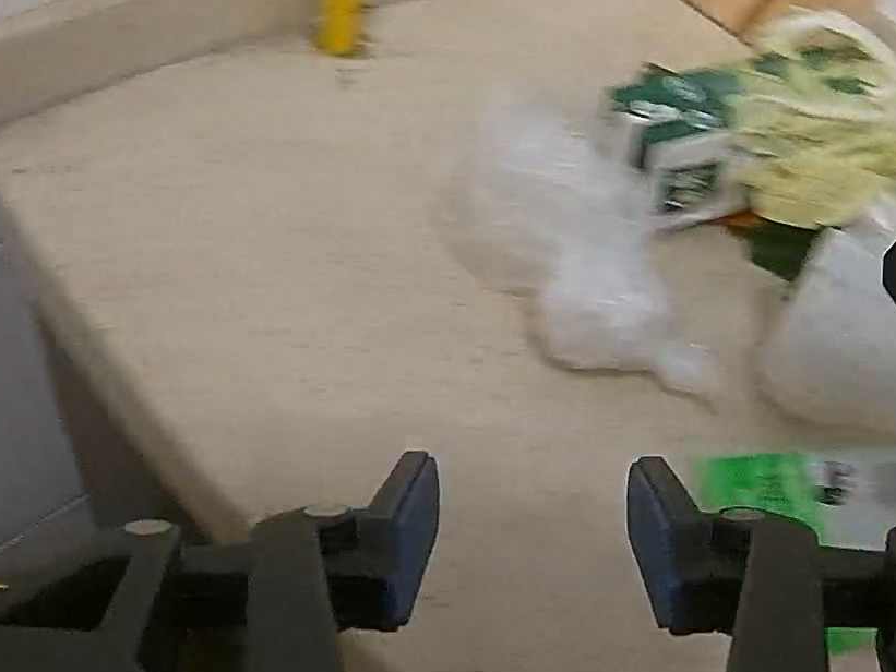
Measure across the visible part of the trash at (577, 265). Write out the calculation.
True span ≈ 5.2 cm
Opposite edges: (534, 305), (650, 199)
Span in pixels = √((650 - 534)² + (305 - 199)²) = 157 px
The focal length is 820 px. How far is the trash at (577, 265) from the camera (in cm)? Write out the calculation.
Depth = focal length · true span / span in pixels = 820 · 5.2 / 157 = 27.2 cm
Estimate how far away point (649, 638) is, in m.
0.210
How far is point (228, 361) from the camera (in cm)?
24.1
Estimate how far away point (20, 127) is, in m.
0.287
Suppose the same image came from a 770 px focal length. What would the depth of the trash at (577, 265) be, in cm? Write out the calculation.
Depth = focal length · true span / span in pixels = 770 · 5.2 / 157 = 25.5 cm
